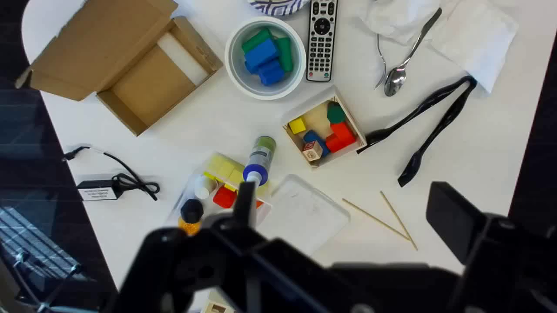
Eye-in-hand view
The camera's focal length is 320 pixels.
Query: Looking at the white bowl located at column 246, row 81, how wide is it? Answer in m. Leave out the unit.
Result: 0.162
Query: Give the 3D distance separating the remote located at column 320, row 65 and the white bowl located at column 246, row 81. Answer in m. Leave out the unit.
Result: 0.156
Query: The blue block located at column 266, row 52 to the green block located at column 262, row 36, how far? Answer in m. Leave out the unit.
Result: 0.037
